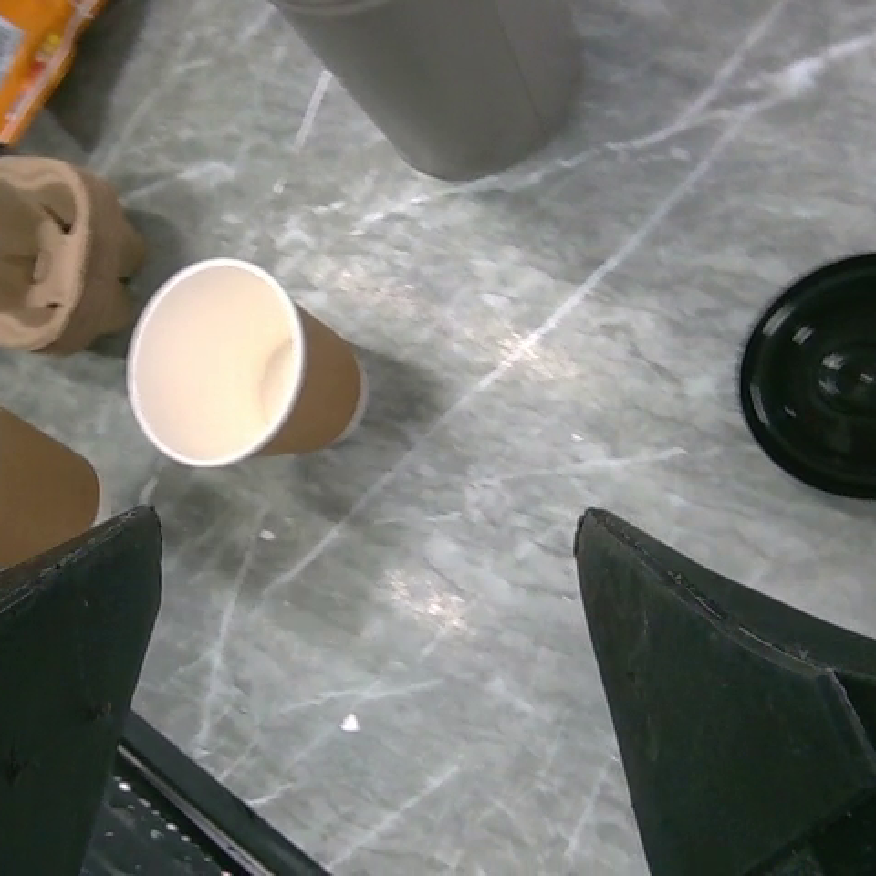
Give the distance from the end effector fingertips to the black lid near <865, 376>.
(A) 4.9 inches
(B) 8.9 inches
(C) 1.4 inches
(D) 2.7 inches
(B)
